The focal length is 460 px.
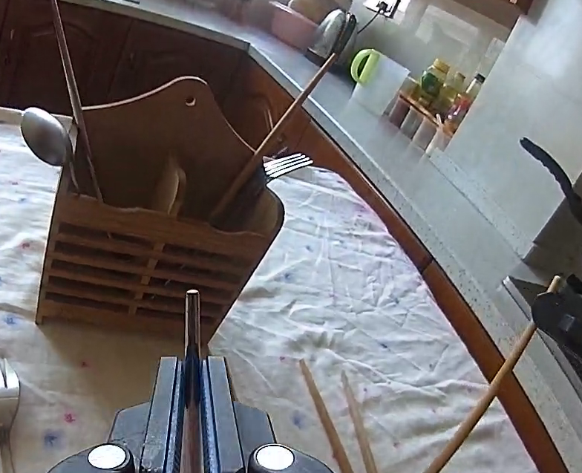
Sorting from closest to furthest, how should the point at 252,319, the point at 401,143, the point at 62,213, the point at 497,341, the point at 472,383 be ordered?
the point at 62,213
the point at 252,319
the point at 472,383
the point at 497,341
the point at 401,143

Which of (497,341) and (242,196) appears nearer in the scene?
(242,196)

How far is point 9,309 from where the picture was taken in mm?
283

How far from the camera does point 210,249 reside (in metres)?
0.297

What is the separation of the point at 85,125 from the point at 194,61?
43.12 inches

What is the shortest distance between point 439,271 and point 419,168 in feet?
1.186

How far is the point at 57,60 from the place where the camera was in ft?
3.585

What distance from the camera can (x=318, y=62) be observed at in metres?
1.510

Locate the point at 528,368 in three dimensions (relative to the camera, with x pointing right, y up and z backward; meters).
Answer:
(0.321, -0.164, -0.529)

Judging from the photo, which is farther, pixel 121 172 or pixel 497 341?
pixel 497 341

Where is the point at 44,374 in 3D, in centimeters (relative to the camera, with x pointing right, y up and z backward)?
(-15.9, -9.2, -26.1)

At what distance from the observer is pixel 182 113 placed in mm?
297

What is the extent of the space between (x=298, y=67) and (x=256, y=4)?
535 mm

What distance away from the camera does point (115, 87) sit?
1219mm

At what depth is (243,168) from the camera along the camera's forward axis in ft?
1.097

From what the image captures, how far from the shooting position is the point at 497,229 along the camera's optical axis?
93.5cm

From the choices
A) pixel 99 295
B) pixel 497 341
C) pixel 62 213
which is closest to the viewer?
pixel 62 213

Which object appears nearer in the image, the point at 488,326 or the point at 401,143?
the point at 488,326

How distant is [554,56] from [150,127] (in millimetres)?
938

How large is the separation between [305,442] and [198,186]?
0.213 meters

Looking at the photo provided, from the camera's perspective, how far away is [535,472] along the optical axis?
44.5 centimetres

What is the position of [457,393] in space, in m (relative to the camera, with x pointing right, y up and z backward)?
(0.200, -0.174, -0.486)

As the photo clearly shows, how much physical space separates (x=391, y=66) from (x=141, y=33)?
0.700 metres
